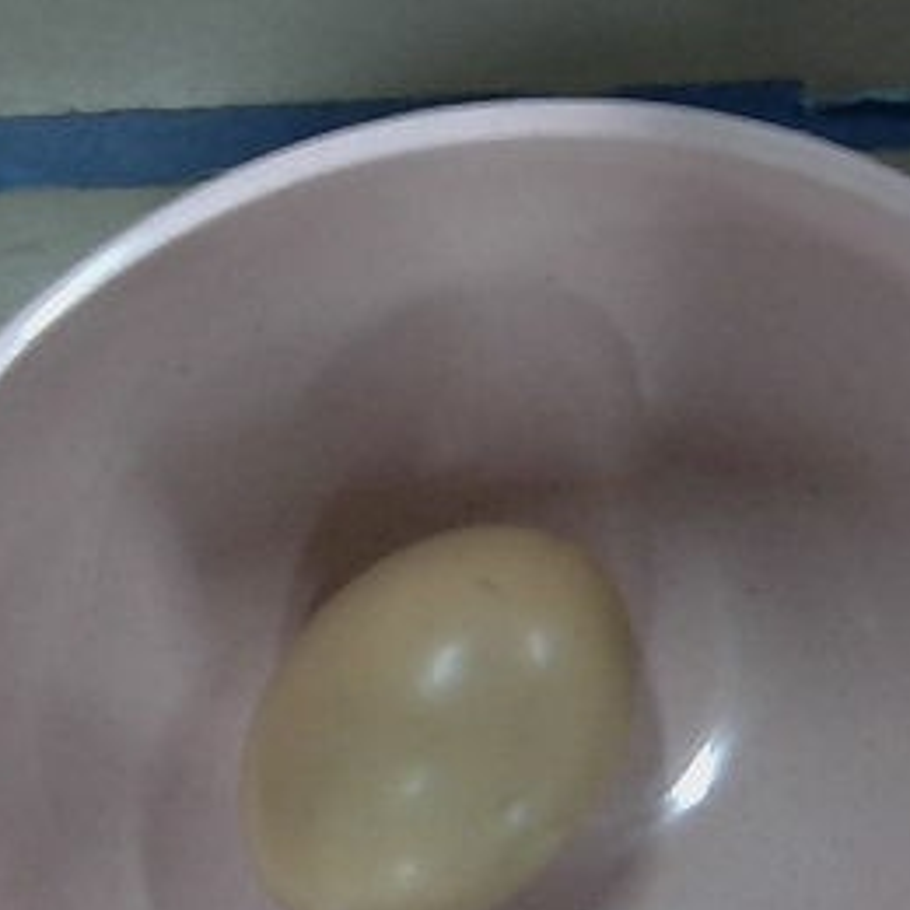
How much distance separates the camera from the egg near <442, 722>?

About 0.192 m.

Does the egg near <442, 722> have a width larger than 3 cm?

Yes.

